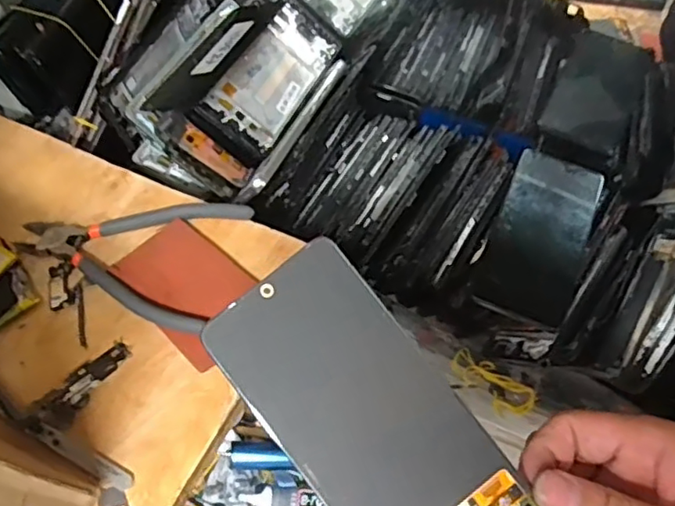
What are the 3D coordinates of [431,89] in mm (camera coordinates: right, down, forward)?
(94, -164, 614)

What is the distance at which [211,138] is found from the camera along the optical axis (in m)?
0.490

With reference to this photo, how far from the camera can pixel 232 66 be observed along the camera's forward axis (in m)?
0.506

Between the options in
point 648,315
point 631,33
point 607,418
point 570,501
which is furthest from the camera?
point 631,33

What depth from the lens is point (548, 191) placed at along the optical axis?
2.070 feet

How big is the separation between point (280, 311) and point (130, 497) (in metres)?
0.145

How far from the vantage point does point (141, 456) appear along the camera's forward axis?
33.8cm

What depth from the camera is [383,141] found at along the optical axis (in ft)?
1.895

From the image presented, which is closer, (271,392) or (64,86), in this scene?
(271,392)

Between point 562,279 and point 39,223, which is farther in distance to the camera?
point 562,279

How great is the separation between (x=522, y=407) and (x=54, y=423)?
352 mm

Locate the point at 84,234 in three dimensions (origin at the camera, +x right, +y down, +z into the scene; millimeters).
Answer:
(-166, -12, 405)

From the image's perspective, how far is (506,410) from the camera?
0.509 meters

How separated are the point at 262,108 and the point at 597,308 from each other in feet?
1.045

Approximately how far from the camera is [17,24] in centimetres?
49.2

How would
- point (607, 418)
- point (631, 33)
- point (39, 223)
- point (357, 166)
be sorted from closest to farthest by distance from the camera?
point (607, 418) < point (39, 223) < point (357, 166) < point (631, 33)

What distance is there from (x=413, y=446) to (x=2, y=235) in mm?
307

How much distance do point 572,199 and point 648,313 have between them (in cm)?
16.0

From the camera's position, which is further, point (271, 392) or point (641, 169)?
point (641, 169)

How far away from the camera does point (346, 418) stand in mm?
267

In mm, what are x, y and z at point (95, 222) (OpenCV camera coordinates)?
(-164, -21, 418)

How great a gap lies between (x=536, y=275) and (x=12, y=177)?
40.3cm

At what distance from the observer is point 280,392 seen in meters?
0.267
